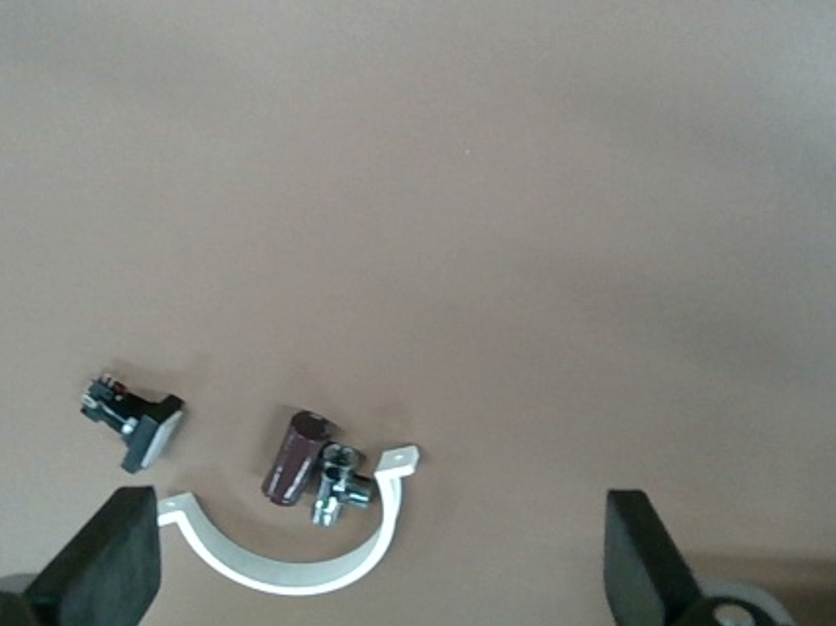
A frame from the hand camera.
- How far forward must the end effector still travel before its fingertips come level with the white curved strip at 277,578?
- 0.377m more.
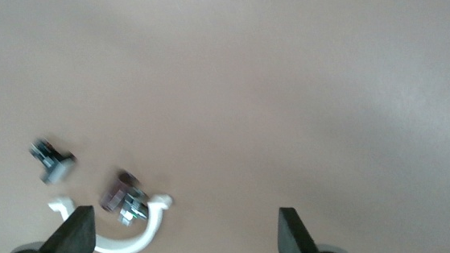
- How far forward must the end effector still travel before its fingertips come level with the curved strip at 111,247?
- 0.328m more.
